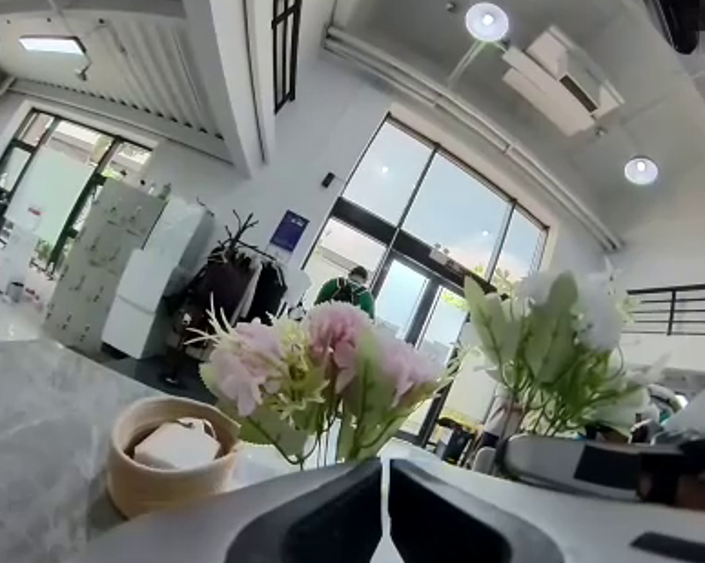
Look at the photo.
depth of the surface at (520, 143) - 3.632 meters
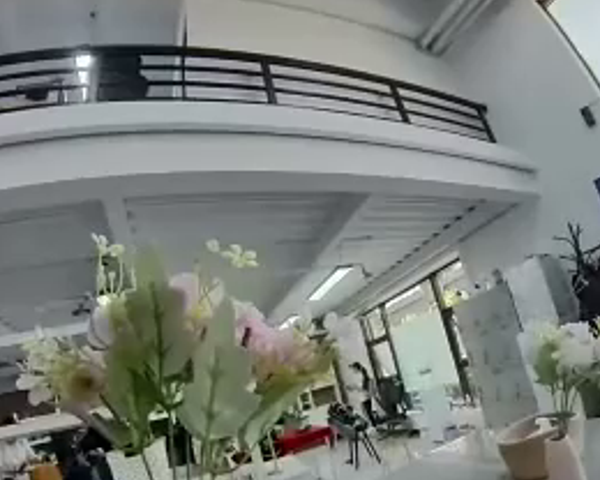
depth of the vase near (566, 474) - 0.340 meters
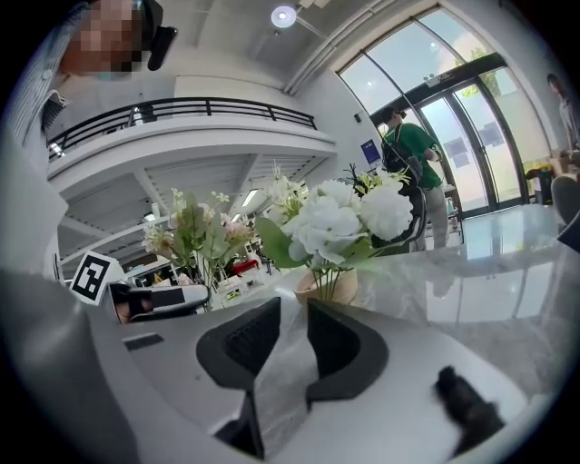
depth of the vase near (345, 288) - 0.351 meters
